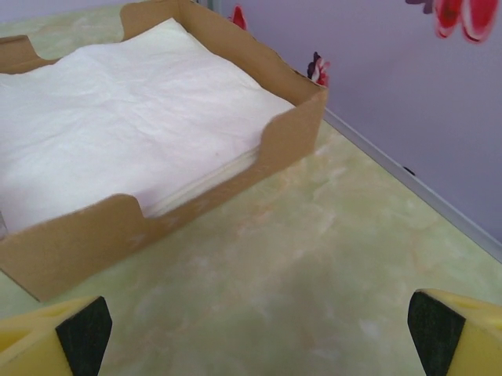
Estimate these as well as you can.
gripper advance needed to reach the napkin tray located at <290, 133> (millimetres): 132
the napkin tray located at <290, 133> offset above or below gripper aim (wrist camera) (millimetres): up by 20
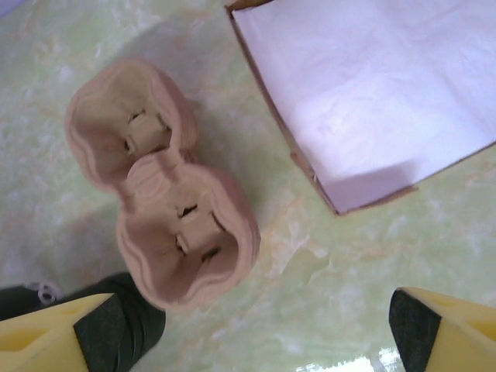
gripper advance needed to reach the stacked brown moulded-pulp two-cup carriers located at <163, 201> (millimetres): 154
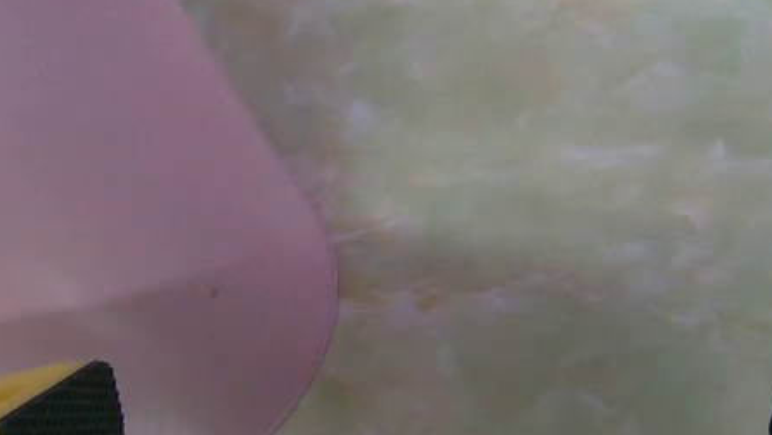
gripper advance needed to reach the pink cup located at <56, 163> (millimetres): 17
